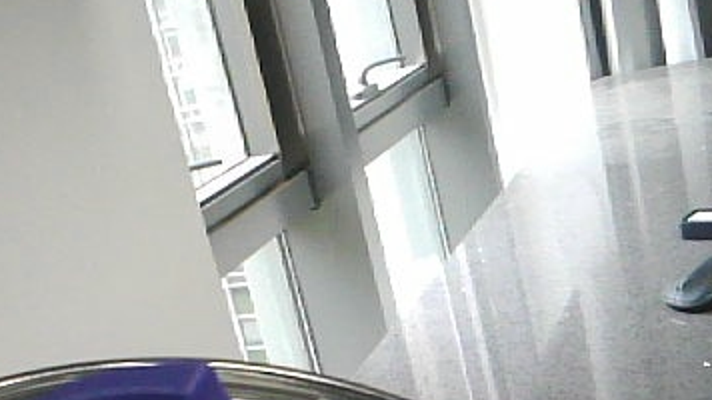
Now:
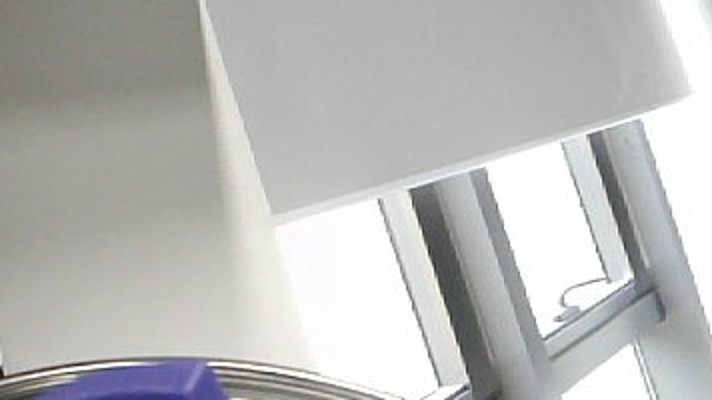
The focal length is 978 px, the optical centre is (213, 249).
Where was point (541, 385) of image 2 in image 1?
[348, 158]
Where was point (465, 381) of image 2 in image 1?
[275, 150]
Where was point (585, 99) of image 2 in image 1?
out of view
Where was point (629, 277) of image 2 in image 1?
[422, 59]
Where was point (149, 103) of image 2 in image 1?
out of view
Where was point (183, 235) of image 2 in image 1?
out of view
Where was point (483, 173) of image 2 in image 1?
out of view
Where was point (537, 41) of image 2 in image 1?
out of view
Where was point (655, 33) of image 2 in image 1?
out of view
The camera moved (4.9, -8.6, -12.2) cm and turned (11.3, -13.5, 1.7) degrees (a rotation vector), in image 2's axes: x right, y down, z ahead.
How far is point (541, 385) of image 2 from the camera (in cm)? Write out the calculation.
Match in image 1: (348, 158)
Lens distortion: small
Without the rotation = (348, 158) rotated by (-11.3, 13.5, -1.7) degrees = (596, 345)
Shift in x = 596 − 541 = 55 px
Pixels from centre = 596 − 213 = 383 px
Depth = (focal length × move right − pixels from centre × move ahead) ÷ shift = (978 × 4.9 − 383 × (-12.2)) ÷ 55 = (4792.2 − (-4672.6)) ÷ 55 = 9464.8 ÷ 55 = 172.1 cm
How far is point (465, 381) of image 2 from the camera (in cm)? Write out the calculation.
Match in image 1: (275, 150)
Lens distortion: small
Without the rotation = (275, 150) rotated by (-11.3, 13.5, -1.7) degrees = (515, 339)
Shift in x = 515 − 465 = 50 px
Pixels from centre = 515 − 213 = 302 px
Depth = (focal length × move right − pixels from centre × move ahead) ÷ shift = (978 × 4.9 − 302 × (-12.2)) ÷ 50 = (4792.2 − (-3684.4)) ÷ 50 = 8476.6 ÷ 50 = 169.5 cm
